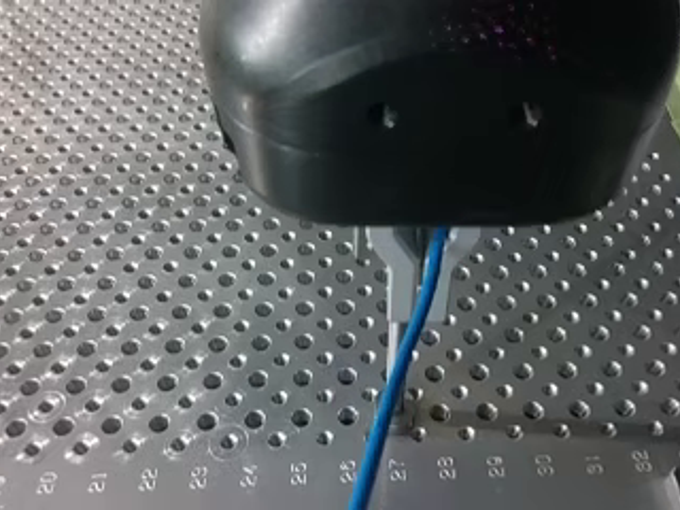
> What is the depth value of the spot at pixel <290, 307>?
~31.9 cm
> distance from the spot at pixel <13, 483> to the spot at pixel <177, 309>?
~10.1 cm
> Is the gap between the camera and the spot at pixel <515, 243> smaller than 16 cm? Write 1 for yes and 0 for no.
0
